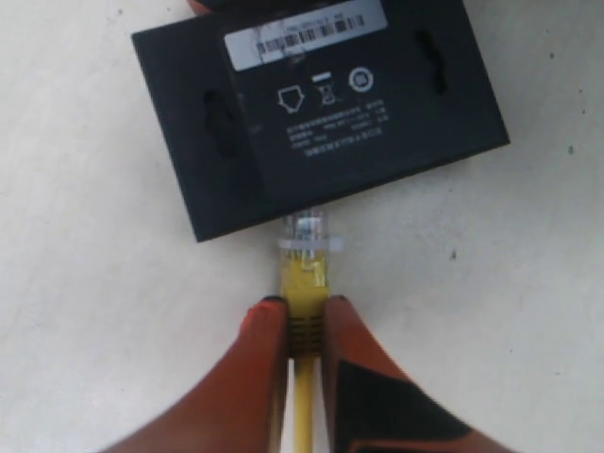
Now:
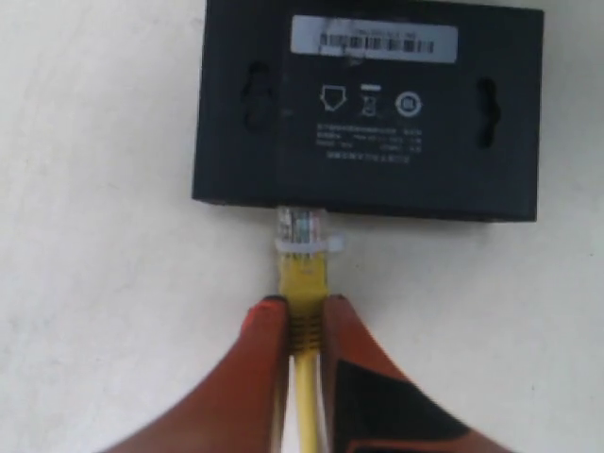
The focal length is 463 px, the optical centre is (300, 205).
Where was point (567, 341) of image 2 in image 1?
hidden
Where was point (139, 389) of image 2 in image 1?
[35, 428]
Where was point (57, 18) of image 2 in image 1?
[21, 43]
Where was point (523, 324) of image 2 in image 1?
hidden
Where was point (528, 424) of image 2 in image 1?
out of view
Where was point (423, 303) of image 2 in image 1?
hidden
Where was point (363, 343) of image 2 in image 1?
on the gripper
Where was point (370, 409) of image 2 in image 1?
on the gripper
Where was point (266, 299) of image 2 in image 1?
on the gripper
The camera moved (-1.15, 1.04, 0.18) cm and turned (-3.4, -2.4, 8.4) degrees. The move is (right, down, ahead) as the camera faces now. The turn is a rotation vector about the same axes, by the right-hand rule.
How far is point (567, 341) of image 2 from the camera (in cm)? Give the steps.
Same point in image 1: hidden, so can't triangulate
Depth by eye ≈ 13.1 cm
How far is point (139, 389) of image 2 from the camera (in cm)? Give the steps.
Same point in image 1: (35, 428)
Lens distortion: small
Corrected for the turn = (35, 428) rotated by (3.4, 2.4, -8.4) degrees = (98, 424)
Disparity in x = 98 - 139 = -41 px
Pixels from centre = 98 - 300 = -202 px
Depth = (focal length × move right - pixels from centre × move ahead) / disparity = (463 × (-1.15) - (-202) × 0.18) / (-41) = (-532.45 - (-36.36)) / (-41) = -496.09 / (-41) = 12.1 cm
